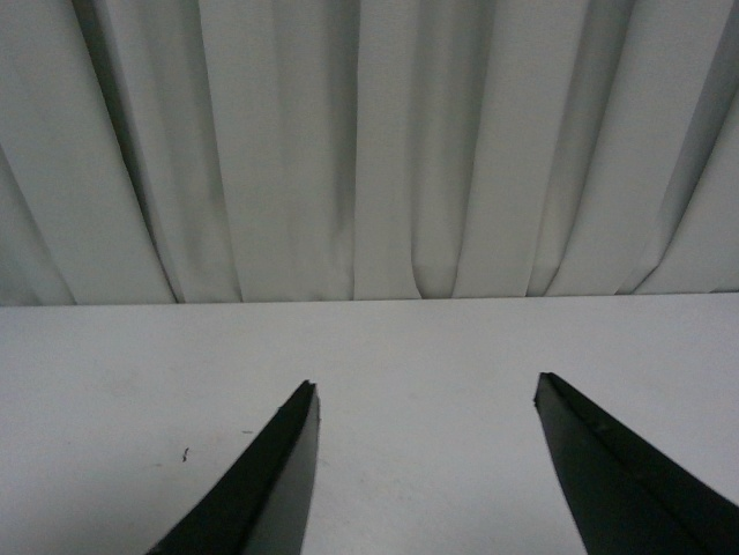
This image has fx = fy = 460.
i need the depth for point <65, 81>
About 17.5in.
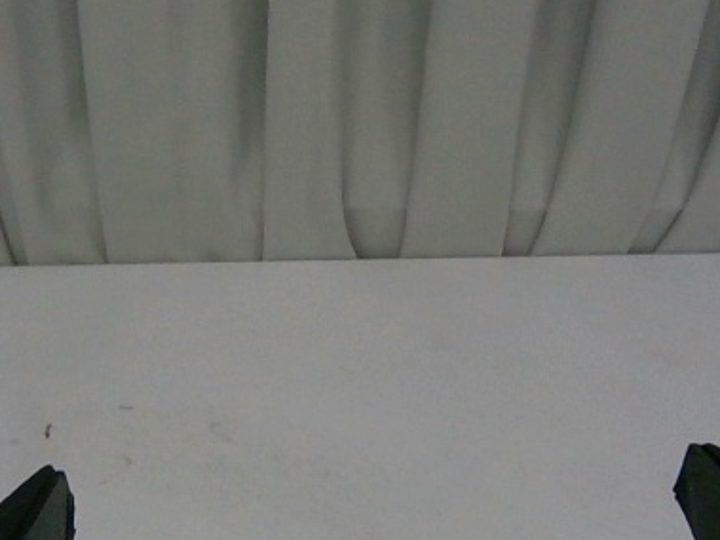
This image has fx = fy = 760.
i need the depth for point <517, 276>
About 26.0in.
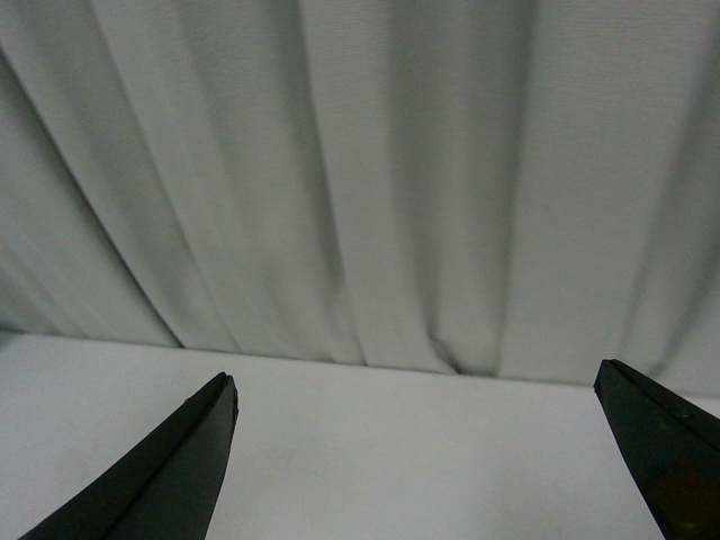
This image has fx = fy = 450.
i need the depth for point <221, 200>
About 14.3in.
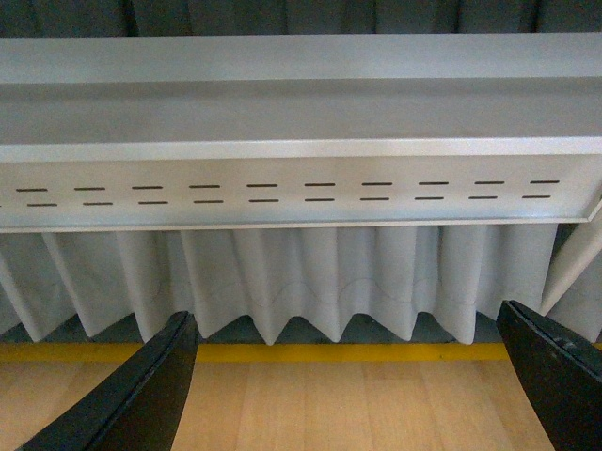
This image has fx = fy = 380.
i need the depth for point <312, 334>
About 33.5in.
